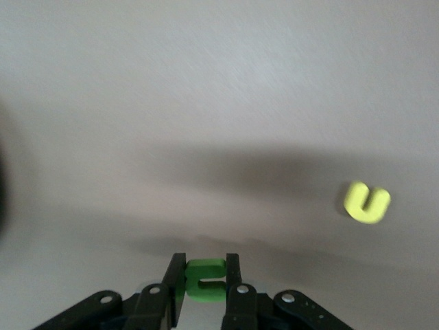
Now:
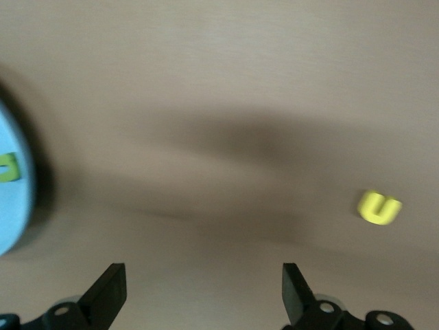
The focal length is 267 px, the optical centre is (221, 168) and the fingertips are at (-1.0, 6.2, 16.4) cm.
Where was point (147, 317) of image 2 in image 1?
out of view
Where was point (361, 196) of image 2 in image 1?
[346, 190]
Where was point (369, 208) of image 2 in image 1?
[354, 203]
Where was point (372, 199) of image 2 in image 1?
[357, 191]
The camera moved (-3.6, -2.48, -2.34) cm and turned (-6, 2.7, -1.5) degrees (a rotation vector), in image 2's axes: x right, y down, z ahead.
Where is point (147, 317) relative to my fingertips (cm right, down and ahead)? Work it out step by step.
Same point in image 1: out of view, so can't triangulate
Depth by eye: about 27.6 cm
Right of the camera: about -7.7 cm
Down from the camera: about 15.7 cm
Offset = (right, down, depth) - fingertips = (-7.7, 15.7, 27.6) - (-1.0, 6.2, 16.4) = (-6.7, 9.5, 11.2) cm
Between the fingers? no
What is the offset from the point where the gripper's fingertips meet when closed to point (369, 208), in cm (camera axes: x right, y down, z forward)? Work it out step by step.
Same point in image 1: (354, 203)
Lens distortion: small
Without the rotation = (354, 203) rotated by (6, -2.7, 1.5) degrees = (337, 178)
Shift in x = 337 - 369 = -32 px
Pixels from centre = 337 - 221 = 116 px
Depth = (focal length * move right - pixels from centre * move ahead) / shift = (267 * (-3.6) - 116 * (-2.34)) / (-32) = (-961.2 - (-271.44)) / (-32) = -689.76 / (-32) = 21.6 cm
Right of the camera = (x - centre x) * depth / focal length = (369 - 221) * 21.6 / 267 = 12.0 cm
Down from the camera = (y - centre y) * depth / focal length = (208 - 168) * 21.6 / 267 = 3.2 cm
Offset = (right, down, depth) - fingertips = (12.0, 3.2, 21.6) - (-1.0, 6.2, 16.4) = (13.0, -3.0, 5.2) cm
Between the fingers? no
